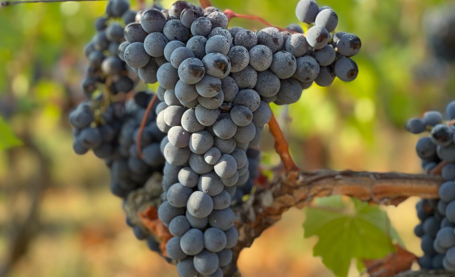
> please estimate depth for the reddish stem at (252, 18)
347 millimetres.
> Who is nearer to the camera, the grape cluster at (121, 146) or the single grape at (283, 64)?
The single grape.
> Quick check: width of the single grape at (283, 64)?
13 millimetres.
